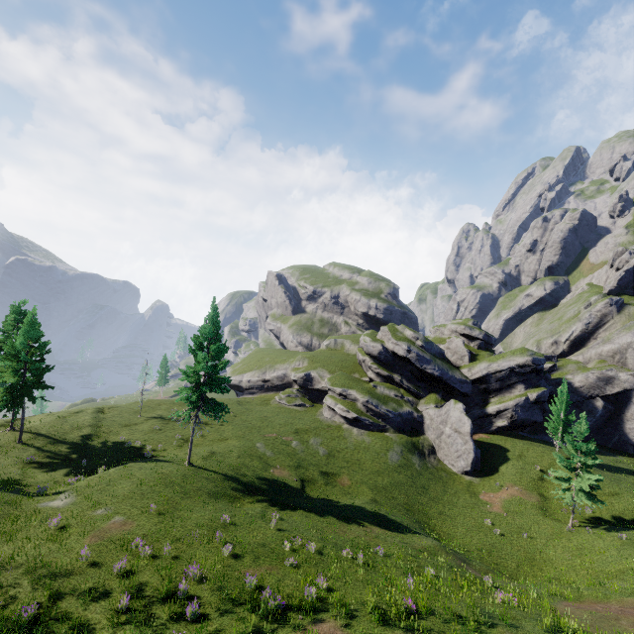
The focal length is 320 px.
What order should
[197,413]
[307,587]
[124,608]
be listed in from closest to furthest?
[124,608]
[307,587]
[197,413]

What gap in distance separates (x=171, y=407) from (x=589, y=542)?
161ft

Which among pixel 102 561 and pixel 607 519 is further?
pixel 607 519

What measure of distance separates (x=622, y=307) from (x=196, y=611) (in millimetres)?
80778

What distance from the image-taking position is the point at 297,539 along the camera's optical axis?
20.7 m

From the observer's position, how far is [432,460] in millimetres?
43500

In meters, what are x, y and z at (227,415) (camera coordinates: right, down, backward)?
(-12.68, 13.94, -44.84)

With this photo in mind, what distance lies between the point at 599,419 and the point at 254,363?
59.2 metres

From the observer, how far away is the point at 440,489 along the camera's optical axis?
3753 cm

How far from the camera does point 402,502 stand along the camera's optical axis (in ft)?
110

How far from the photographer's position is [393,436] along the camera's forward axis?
147 ft

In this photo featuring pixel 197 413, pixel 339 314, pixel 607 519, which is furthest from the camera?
pixel 339 314

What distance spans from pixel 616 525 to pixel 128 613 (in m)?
40.4

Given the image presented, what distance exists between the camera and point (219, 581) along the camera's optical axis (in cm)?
1590

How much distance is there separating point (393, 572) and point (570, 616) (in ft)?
32.2

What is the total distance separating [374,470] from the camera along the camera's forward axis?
37.8 meters

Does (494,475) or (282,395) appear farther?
(282,395)

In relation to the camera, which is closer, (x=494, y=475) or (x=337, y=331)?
(x=494, y=475)

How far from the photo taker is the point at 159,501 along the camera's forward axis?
22.3m

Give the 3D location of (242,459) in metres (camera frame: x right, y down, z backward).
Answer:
(-7.79, 14.80, -33.00)

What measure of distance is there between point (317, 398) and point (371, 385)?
11.2m

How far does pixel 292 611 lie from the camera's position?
14.5 meters

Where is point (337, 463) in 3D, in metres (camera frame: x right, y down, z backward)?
(2.41, 17.37, -37.69)
